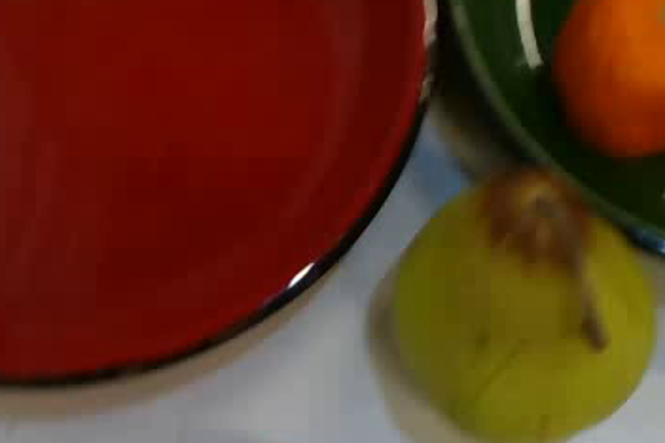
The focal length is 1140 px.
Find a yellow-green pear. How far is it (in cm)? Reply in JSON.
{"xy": [521, 292], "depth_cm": 29.9}
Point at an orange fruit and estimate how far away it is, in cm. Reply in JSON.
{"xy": [656, 50], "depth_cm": 35.7}
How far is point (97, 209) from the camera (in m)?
0.39
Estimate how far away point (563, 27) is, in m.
0.39
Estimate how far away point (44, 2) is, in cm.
40.8
